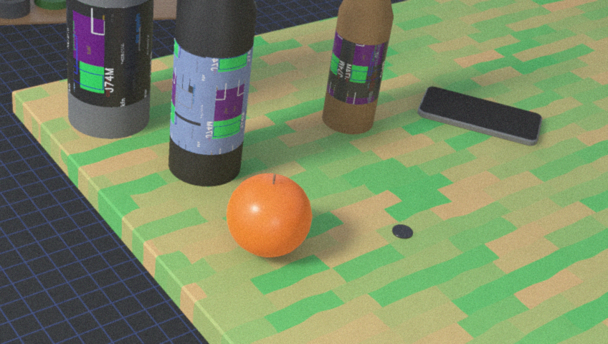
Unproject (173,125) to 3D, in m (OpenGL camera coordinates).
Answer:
(-0.131, 0.046, -0.993)

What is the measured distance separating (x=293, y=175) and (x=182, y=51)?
7.58 inches

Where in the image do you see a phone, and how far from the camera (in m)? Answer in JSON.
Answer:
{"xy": [480, 115], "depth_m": 1.179}

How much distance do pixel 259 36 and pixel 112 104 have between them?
1.018ft

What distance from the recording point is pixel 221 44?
917 mm

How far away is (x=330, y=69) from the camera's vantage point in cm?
110.3

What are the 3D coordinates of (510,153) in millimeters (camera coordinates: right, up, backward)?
(237, 22, -1135)

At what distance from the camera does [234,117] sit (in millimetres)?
976

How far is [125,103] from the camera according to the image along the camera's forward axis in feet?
3.414

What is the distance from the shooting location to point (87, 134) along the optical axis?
41.72 inches

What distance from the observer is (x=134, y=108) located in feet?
3.453

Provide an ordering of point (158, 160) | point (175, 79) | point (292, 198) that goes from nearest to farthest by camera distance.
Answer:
point (292, 198), point (175, 79), point (158, 160)

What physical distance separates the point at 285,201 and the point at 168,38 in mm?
1949

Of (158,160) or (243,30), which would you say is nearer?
(243,30)

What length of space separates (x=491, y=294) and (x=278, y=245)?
0.207m

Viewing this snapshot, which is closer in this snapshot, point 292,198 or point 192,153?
point 292,198

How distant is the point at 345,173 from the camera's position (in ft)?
3.484

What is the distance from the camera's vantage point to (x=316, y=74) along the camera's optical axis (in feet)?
4.031
